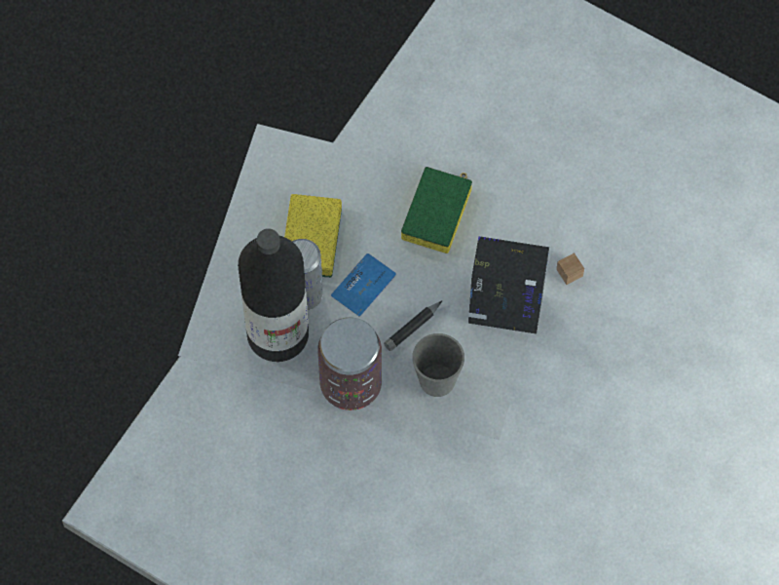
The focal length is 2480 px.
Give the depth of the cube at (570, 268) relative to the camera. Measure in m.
3.53 metres, roughly.

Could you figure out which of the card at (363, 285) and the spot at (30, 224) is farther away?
The spot at (30, 224), I'd say.

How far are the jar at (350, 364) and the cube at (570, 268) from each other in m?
Best guess: 0.38 metres.

